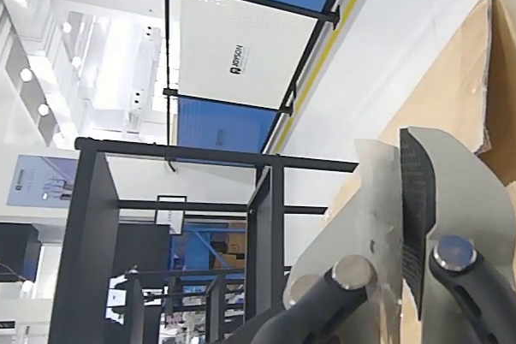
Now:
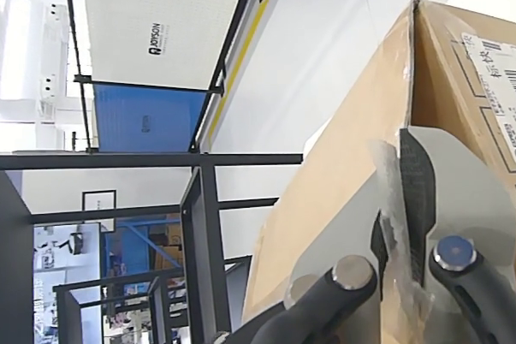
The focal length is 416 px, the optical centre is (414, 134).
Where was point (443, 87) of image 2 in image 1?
[514, 57]
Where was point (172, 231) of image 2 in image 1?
[232, 240]
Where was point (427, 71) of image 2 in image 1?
[500, 43]
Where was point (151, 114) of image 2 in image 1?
[225, 128]
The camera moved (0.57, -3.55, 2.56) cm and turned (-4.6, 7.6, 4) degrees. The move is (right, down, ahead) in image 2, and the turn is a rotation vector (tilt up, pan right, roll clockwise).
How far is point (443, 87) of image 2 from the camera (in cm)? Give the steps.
Same point in image 1: (514, 57)
Lens distortion: small
With the camera's turn undone = (514, 57) rotated by (4.6, -7.6, -4) degrees = (452, 19)
Parallax in y = 19 - 87 = -68 px
Pixels from centre = 19 - 134 = -115 px
Depth = (focal length · move down - pixels from centre · move ahead) / parallax = (416 · (-3.55) - (-115) · 2.56) / (-68) = (-1476.8 - (-294.4)) / (-68) = -1182.4 / (-68) = 17.4 cm
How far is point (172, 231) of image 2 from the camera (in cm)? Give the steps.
Same point in image 1: (232, 240)
Lens distortion: small
With the camera's turn undone = (232, 240) rotated by (4.6, -7.6, -4) degrees = (173, 226)
Parallax in y = 226 - 231 = -5 px, too small to triangulate
Estimated depth ≈ 329.8 cm
